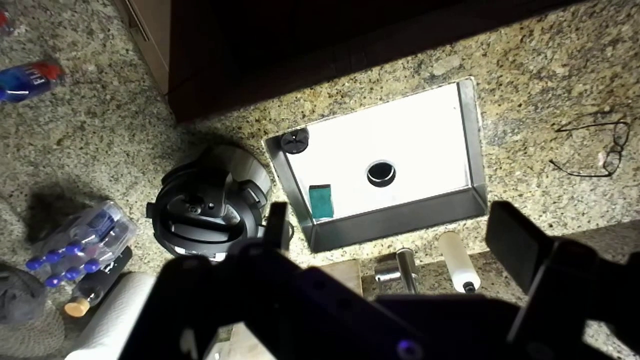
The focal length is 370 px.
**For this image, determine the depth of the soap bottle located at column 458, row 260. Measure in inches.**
37.0

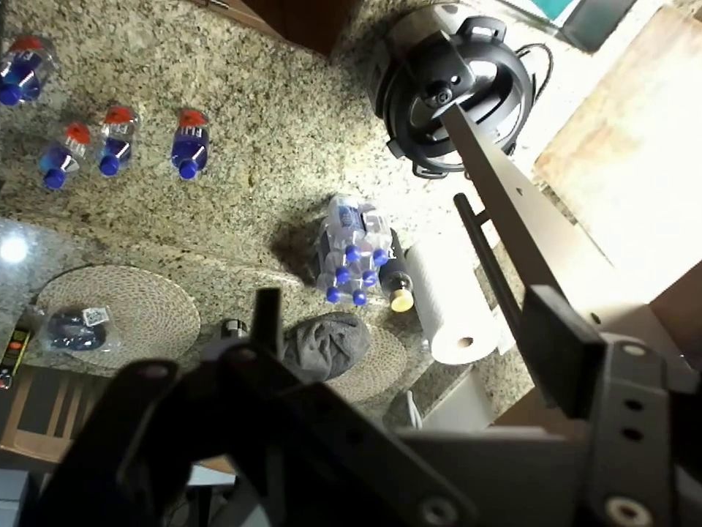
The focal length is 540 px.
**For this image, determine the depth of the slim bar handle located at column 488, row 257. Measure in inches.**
16.5

